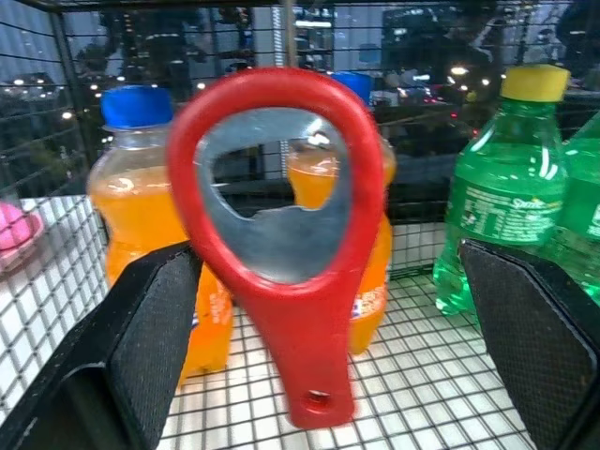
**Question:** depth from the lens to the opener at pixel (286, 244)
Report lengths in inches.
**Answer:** It's about 3.4in away.

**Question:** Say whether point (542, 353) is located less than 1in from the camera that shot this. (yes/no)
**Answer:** No.

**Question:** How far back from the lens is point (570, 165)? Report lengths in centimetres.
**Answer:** Somewhere near 21.7cm.

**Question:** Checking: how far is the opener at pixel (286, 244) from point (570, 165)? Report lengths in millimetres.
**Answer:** I'd say 213mm.

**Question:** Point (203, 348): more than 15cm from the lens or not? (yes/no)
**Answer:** Yes.

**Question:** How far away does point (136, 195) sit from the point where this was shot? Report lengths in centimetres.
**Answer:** Maybe 16.6cm.

